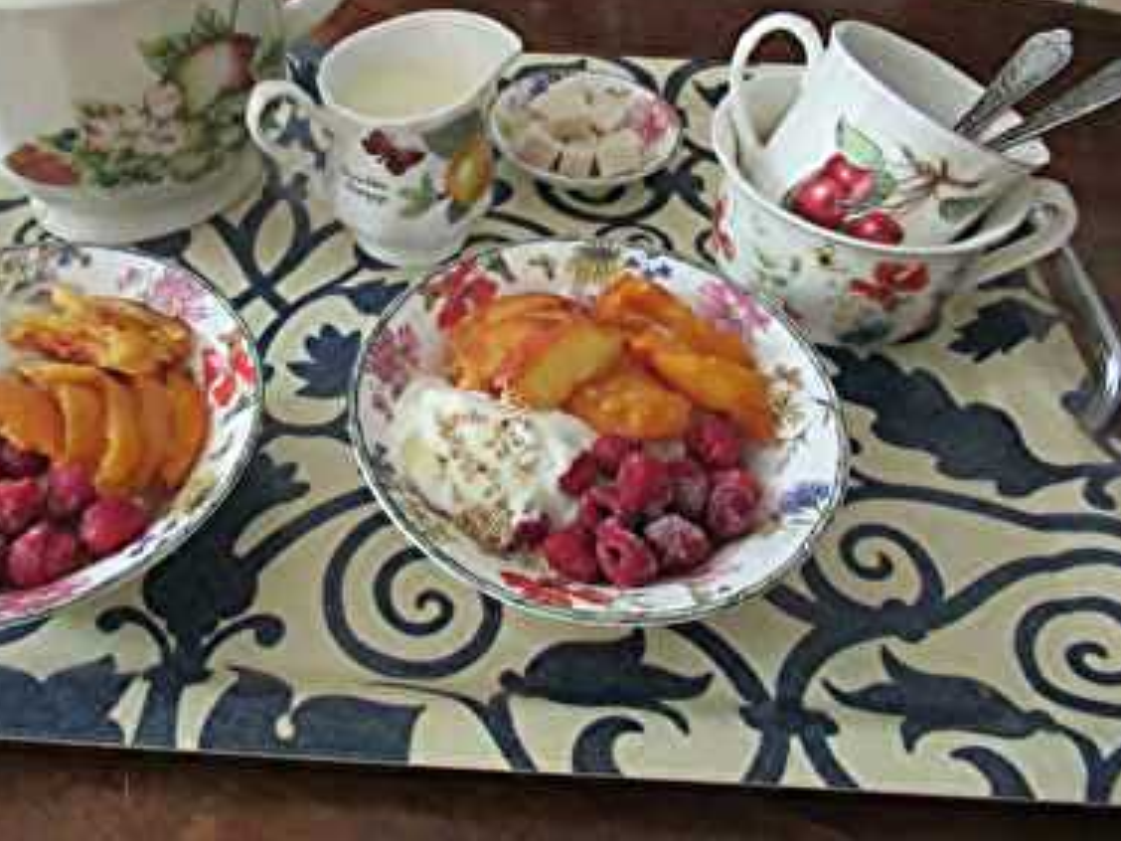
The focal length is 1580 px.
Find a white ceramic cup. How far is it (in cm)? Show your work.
Pixel: (860, 266)
Edge pixels: (717, 216), (1059, 246)
Size in pixels = √((1059 − 717)² + (246 − 216)²) = 343 px
Physical size ≈ 12.8 cm
Depth = focal length × physical size ÷ size in pixels = 1580 × 12.8 ÷ 343 = 59.0 cm
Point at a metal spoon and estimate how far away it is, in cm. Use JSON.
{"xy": [1074, 102], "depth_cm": 55.5}
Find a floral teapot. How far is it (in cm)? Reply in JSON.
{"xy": [93, 1], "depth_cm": 55.7}
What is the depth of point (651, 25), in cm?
78.4
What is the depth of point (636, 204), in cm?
68.1
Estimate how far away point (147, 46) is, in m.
0.580
